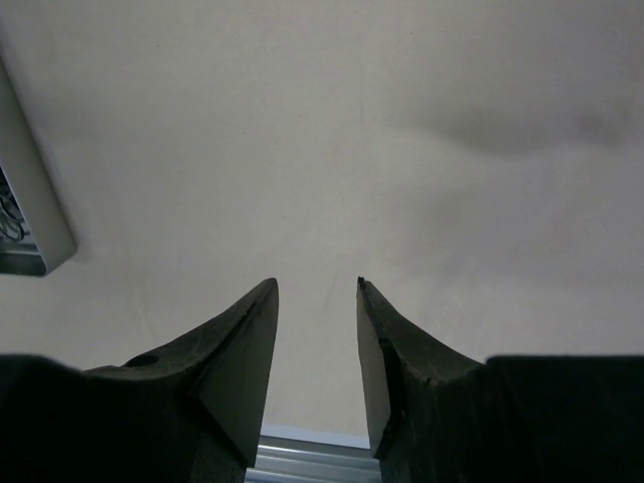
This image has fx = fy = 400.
Estimate the true distance between the point at column 489, row 264 and the point at column 209, row 388.
Answer:
The actual distance between the point at column 489, row 264 and the point at column 209, row 388 is close to 8.8in.
What is the depth value of the point at column 162, row 157?
Answer:
The point at column 162, row 157 has a depth from the camera of 10.0in.
Between the point at column 519, row 145 and the point at column 296, row 353, how far is it?
Answer:
The Euclidean distance from the point at column 296, row 353 to the point at column 519, row 145 measures 8.8in.
How far away from the viewer does the point at column 209, row 388 sit?
Answer:
The distance between the lens and the point at column 209, row 388 is 2.8in.
From where this photo was taken, how far away is the point at column 151, row 196?
Answer:
The point at column 151, row 196 appears at a camera distance of 10.7in.
If I'm looking through this camera, how far away is the point at column 489, row 264?
Answer:
Looking through the camera, the point at column 489, row 264 is about 10.0in away.
Figure out the depth difference between the point at column 296, row 353 and the closer point at column 518, row 160
Answer:
The camera's distance to the point at column 296, row 353 is greater than its distance to the point at column 518, row 160 by 4.0in.
